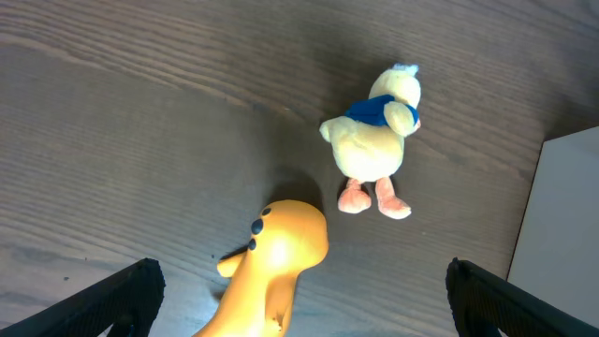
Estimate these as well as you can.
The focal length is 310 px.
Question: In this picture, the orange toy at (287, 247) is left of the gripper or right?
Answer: Left, judging by the image.

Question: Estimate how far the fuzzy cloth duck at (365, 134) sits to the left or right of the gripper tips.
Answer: 5.4 centimeters right or so.

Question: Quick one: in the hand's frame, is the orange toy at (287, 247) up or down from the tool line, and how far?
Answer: Move the gripper 9.1 centimeters down.

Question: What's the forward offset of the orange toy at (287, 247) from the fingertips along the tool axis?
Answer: The orange toy at (287, 247): 11.9 centimeters.

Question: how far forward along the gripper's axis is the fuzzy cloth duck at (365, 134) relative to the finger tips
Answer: Roughly 17.6 centimeters.

